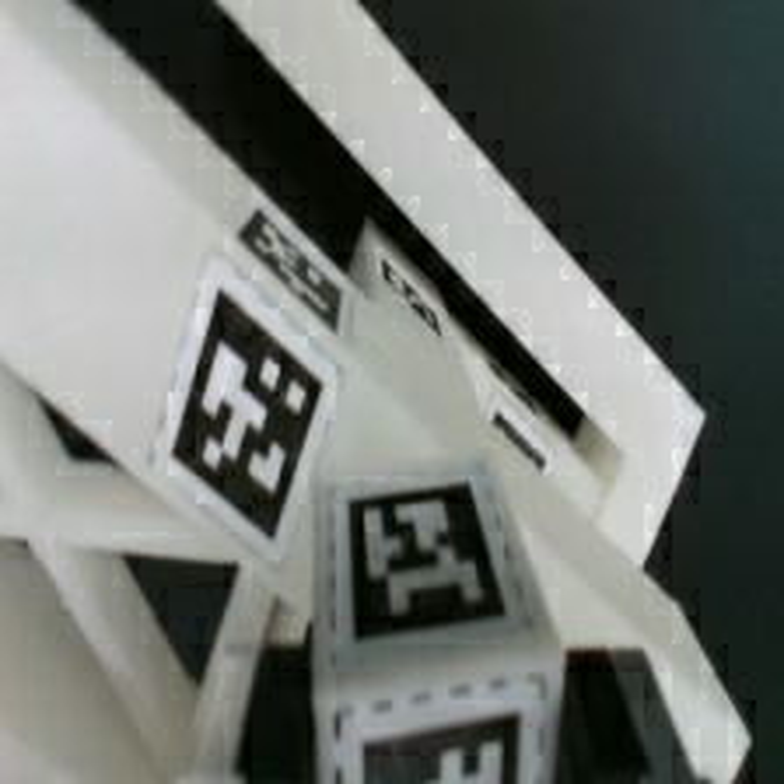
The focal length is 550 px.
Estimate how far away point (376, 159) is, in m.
0.159
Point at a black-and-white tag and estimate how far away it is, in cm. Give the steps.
Location: (250, 400)
Edge pixels: (175, 389), (322, 433)
Size in pixels = sqrt((322 - 175)^2 + (433 - 389)^2) = 153 px
Real size ≈ 2.6 cm
Distance from the camera = focal length * real size / size in pixels = 550 * 2.6 / 153 = 9.3 cm
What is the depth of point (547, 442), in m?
0.188
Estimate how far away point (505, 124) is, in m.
0.191
